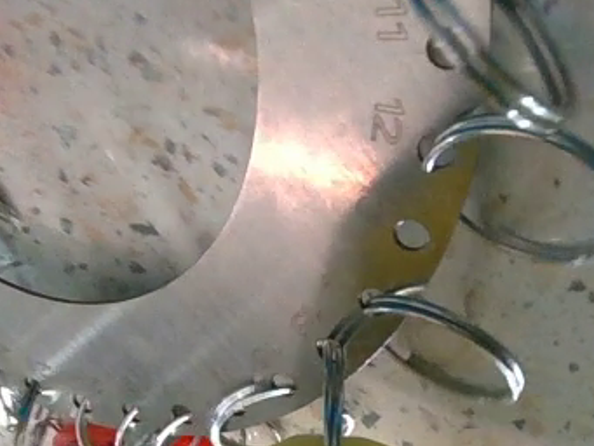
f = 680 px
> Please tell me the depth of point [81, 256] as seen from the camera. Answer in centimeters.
12.4 centimeters.
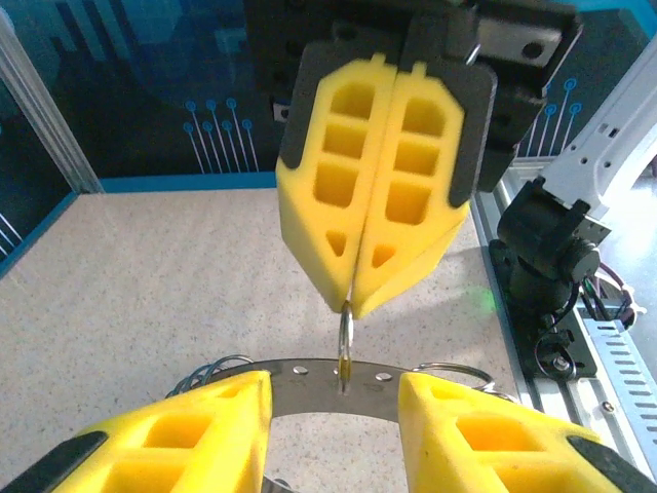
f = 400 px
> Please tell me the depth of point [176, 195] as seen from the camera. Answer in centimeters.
71.5 centimeters.
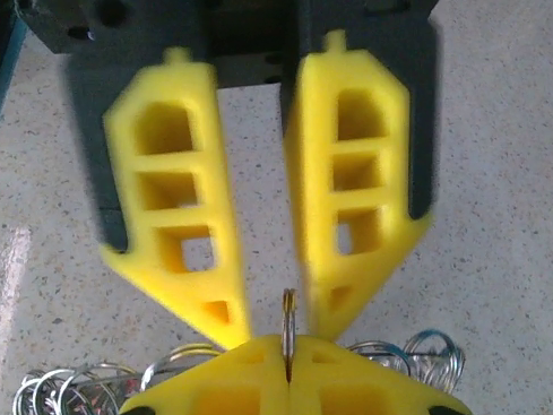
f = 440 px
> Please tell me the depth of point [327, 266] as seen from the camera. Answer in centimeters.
9.1 centimeters.
